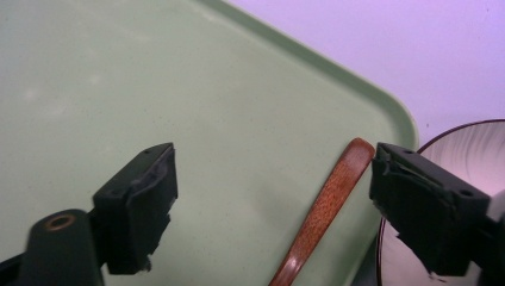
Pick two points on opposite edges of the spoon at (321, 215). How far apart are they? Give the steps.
Actual span: about 1.3 cm
Edge pixels: (310, 208), (332, 221)
Span in pixels = sqrt((332 - 310)^2 + (221 - 208)^2) = 26 px
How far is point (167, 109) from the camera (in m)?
0.17
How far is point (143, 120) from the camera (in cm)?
17.0
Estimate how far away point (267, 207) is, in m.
0.15
